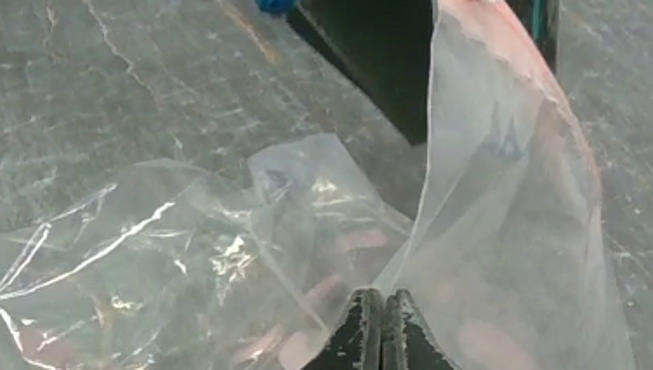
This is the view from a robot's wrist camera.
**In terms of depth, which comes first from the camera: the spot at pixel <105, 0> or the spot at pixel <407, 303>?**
spot at pixel <407, 303>

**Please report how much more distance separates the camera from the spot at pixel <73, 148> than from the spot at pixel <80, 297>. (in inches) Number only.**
2.5

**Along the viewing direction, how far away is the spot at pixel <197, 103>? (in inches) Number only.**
16.7

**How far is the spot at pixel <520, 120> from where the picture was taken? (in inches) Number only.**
6.5

